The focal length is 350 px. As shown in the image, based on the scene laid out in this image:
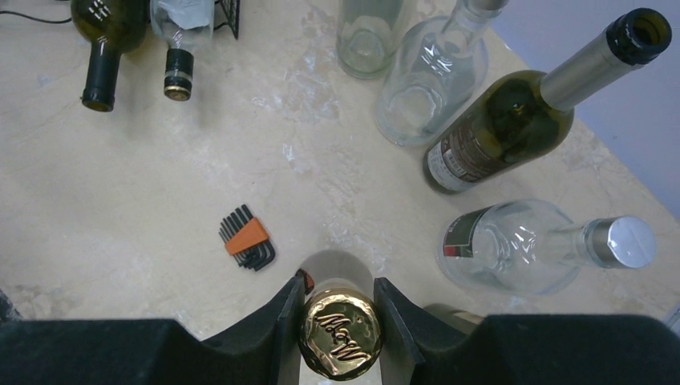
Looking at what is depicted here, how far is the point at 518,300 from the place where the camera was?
44.5cm

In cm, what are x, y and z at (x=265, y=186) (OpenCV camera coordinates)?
(-10.2, -1.3, 44.2)

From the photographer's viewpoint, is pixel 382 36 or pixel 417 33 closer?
pixel 417 33

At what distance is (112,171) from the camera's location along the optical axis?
16.89 inches

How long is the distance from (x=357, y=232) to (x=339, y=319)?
33.1 centimetres

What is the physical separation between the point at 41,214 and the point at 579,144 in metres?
0.71

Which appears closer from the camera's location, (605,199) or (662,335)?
(662,335)

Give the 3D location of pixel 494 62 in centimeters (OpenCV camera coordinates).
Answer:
(21.5, -19.5, 50.1)

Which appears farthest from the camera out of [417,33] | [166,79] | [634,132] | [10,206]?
[634,132]

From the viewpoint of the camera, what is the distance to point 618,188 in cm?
48.3

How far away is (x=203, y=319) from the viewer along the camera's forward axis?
409 mm

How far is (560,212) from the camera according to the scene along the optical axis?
311 mm

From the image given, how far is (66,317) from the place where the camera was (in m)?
0.40

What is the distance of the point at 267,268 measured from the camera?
0.42 m

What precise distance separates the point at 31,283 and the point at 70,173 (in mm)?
134

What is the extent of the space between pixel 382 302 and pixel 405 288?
0.34m

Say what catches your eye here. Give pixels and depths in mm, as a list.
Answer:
- gold-capped bottle (341, 337): 110 mm

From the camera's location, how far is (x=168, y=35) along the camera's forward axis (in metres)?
0.40
